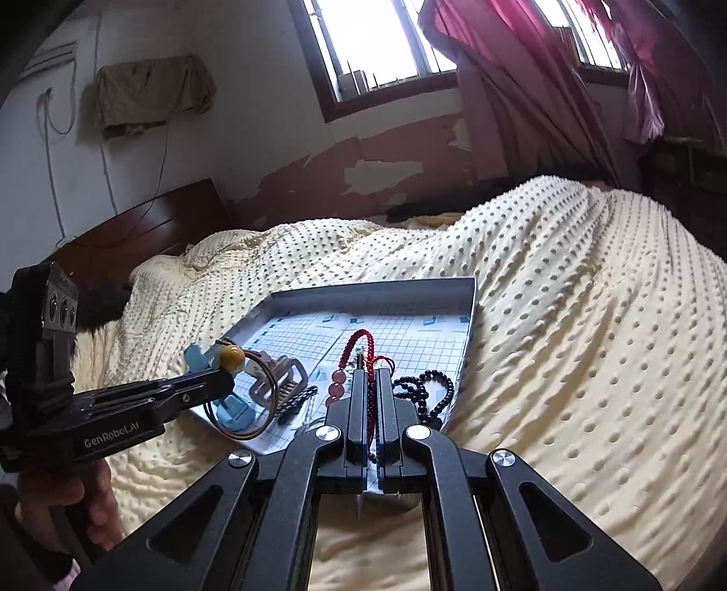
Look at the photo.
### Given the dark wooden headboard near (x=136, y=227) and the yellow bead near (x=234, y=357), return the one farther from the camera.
dark wooden headboard

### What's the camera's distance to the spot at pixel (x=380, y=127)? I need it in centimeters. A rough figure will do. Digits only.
104

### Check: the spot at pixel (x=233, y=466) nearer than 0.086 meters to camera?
Yes.

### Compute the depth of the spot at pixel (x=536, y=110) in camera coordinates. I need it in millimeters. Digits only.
694

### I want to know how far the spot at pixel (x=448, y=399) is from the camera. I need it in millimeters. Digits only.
185

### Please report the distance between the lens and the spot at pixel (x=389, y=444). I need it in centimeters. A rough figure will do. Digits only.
8

